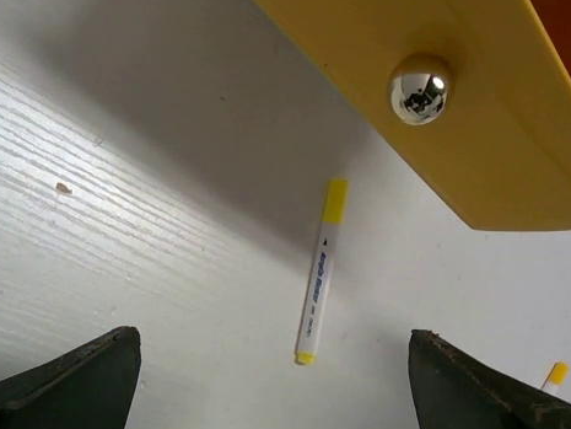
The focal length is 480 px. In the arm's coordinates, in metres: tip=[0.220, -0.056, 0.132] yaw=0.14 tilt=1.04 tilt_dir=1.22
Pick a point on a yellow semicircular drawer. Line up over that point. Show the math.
Yellow semicircular drawer: pixel (542, 141)
Where the gripper would land: (128, 311)
Offset right in the picture ≈ 0.093 m
Offset up in the picture ≈ 0.069 m
Picture right, in the arm's axes = (cos(yaw), sin(yaw)) = (cos(0.14), sin(0.14)) = (0.990, 0.140)
Picture up, in the arm's axes = (-sin(yaw), cos(yaw)) = (-0.140, 0.990)
Move = offset right × picture right + offset up × picture up = 0.093 × (0.990, 0.140) + 0.069 × (-0.140, 0.990) = (0.082, 0.081) m
Goal = tip + move = (0.220, -0.056) + (0.082, 0.081) = (0.302, 0.025) m
Length of the move = √(0.082² + 0.081²) = 0.115 m
Already lined up (within 0.02 m)? 0.115 ≥ 0.02, so no
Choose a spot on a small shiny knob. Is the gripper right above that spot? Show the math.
Small shiny knob: pixel (419, 89)
Where the gripper would land: (128, 311)
Offset right in the picture ≈ 0.045 m
Offset up in the picture ≈ 0.082 m
Picture right, in the arm's axes = (cos(yaw), sin(yaw)) = (cos(0.14), sin(0.14)) = (0.990, 0.140)
Picture up, in the arm's axes = (-sin(yaw), cos(yaw)) = (-0.140, 0.990)
Move = offset right × picture right + offset up × picture up = 0.045 × (0.990, 0.140) + 0.082 × (-0.140, 0.990) = (0.033, 0.087) m
Goal = tip + move = (0.220, -0.056) + (0.033, 0.087) = (0.253, 0.031) m
Length of the move = √(0.033² + 0.087²) = 0.093 m
Lined up (within 0.02 m)? 0.093 ≥ 0.02, so no
